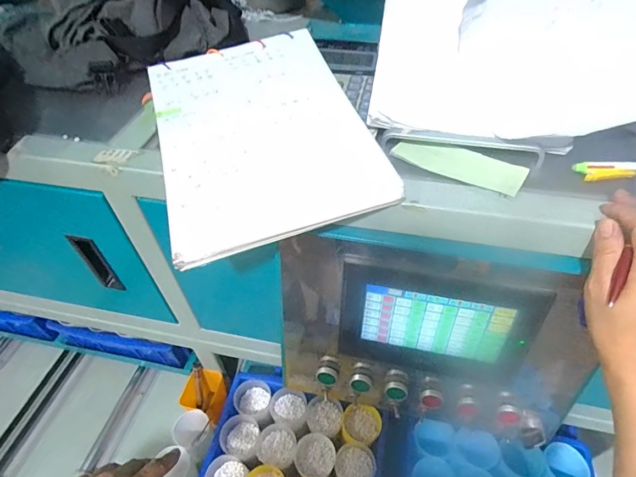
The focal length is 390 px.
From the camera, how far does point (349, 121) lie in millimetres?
409

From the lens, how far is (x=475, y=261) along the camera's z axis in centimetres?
39.3

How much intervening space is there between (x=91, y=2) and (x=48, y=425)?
0.825 metres

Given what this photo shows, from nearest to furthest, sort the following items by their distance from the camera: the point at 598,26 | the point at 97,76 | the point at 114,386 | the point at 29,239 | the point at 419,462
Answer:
the point at 598,26, the point at 97,76, the point at 419,462, the point at 29,239, the point at 114,386

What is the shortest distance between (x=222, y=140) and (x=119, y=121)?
24.4cm

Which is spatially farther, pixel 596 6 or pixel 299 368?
pixel 299 368

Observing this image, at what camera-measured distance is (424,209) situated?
0.358m

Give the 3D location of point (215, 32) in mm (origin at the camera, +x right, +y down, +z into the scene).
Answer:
(-157, -317, 602)

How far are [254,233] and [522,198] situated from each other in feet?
0.818

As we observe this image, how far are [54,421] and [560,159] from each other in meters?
1.029

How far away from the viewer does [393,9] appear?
17.19 inches

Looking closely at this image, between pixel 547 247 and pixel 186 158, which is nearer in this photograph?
pixel 547 247

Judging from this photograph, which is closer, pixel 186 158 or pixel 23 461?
pixel 186 158

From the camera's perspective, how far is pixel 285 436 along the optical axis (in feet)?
2.106

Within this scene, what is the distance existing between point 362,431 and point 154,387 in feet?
1.571

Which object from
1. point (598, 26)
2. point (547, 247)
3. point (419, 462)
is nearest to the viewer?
point (547, 247)

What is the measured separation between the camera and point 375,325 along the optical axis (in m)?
0.438

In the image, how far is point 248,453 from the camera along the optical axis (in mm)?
629

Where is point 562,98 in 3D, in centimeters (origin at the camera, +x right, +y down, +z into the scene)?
(24.5, -14.0, 38.8)

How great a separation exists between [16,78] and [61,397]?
0.657 m

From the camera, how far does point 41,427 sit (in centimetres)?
82.5

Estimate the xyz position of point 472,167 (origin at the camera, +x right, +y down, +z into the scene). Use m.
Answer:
(0.155, -0.072, 0.390)

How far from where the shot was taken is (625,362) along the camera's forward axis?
30.0 centimetres
